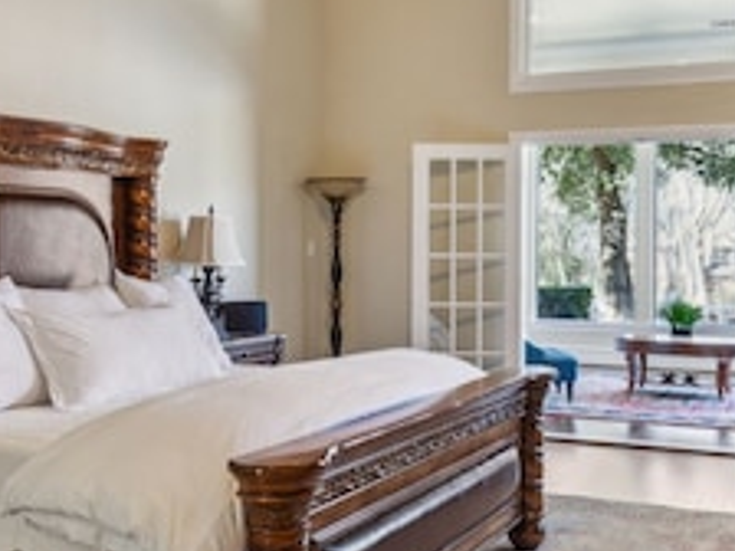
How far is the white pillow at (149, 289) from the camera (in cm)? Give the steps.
Edges: (114, 289), (196, 292)
Real span: about 36.2 cm
Apparent span = sqrt((196 - 114)^2 + (292 - 289)^2) = 82 px
Focal length: about 980 px
Depth = focal length * real span / apparent span = 980 * 36.2 / 82 = 432.6 cm
